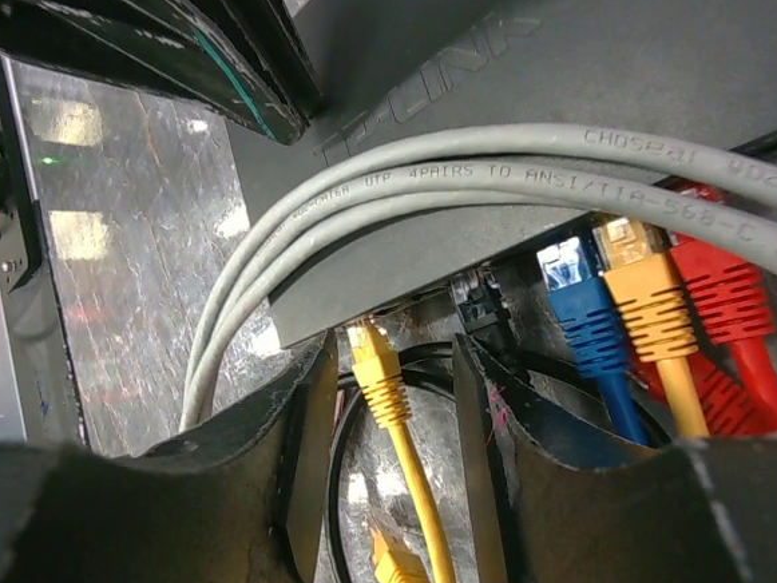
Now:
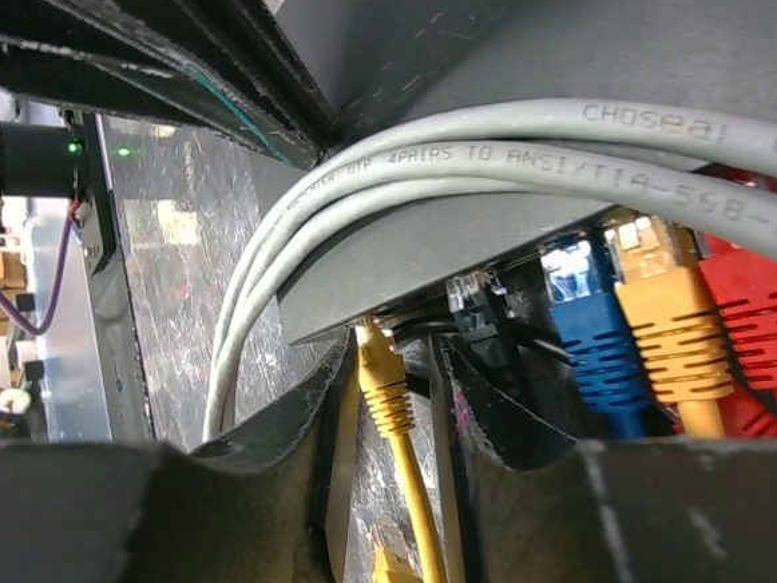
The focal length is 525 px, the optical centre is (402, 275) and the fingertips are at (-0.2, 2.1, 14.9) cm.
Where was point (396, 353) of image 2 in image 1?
[391, 350]
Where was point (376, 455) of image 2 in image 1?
[360, 449]
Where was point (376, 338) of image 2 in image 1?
[373, 336]
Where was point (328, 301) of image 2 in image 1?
[328, 302]
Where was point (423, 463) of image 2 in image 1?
[420, 447]
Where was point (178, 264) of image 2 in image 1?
[127, 277]
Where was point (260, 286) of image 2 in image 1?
[252, 289]
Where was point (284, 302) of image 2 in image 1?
[276, 305]
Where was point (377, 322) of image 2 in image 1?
[373, 322]
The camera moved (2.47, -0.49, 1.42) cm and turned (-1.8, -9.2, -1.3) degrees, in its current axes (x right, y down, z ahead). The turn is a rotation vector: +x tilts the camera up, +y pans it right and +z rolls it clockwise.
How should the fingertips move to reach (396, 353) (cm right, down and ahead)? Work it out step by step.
In image 1: (391, 350)
Lens distortion: small
With the camera's turn undone = (391, 350) rotated by (1.8, 9.2, 1.3) degrees = (474, 335)
Disparity in x = 474 - 396 = 78 px
Pixels from centre = 474 - 402 = 72 px
Depth = (focal length · move right - pixels from centre · move ahead) / disparity = (525 · 2.47 - 72 · 1.42) / 78 = (1296.75 - 102.24) / 78 = 1194.51 / 78 = 15.3 cm
Right of the camera = (x - centre x) · depth / focal length = (396 - 402) · 15.3 / 525 = -0.2 cm
Down from the camera = (y - centre y) · depth / focal length = (353 - 275) · 15.3 / 525 = 2.3 cm
From the fingertips = (right, down, depth) - fingertips = (-0.2, 2.3, 15.3) - (-0.2, 2.1, 14.9) = (0.0, 0.2, 0.4) cm
If I closed now, would that point be between the fingertips? yes
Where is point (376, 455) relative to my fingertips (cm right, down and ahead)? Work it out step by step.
In image 1: (360, 449)
Lens distortion: small
With the camera's turn undone = (360, 449) rotated by (1.8, 9.2, 1.3) degrees = (441, 431)
Disparity in x = 441 - 376 = 65 px
Pixels from centre = 441 - 402 = 39 px
Depth = (focal length · move right - pixels from centre · move ahead) / disparity = (525 · 2.47 - 39 · 1.42) / 65 = (1296.75 - 55.38) / 65 = 1241.37 / 65 = 19.1 cm
Right of the camera = (x - centre x) · depth / focal length = (376 - 402) · 19.1 / 525 = -0.9 cm
Down from the camera = (y - centre y) · depth / focal length = (455 - 275) · 19.1 / 525 = 6.5 cm
From the fingertips = (right, down, depth) - fingertips = (-0.9, 6.5, 19.1) - (-0.2, 2.1, 14.9) = (-0.7, 4.4, 4.2) cm
If I closed now, would that point be between the fingertips? no
